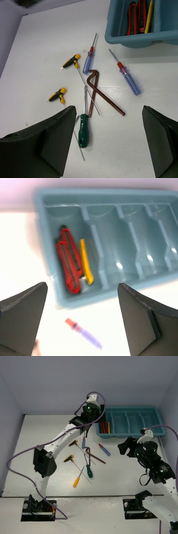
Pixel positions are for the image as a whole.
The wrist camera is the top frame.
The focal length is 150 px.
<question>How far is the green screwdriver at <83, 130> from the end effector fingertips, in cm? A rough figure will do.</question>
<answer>That's about 30cm.</answer>
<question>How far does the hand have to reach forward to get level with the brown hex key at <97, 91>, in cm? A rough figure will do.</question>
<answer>Approximately 21cm.</answer>
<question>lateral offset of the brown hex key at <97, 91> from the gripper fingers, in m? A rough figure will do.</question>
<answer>I'd say 0.04m left.</answer>
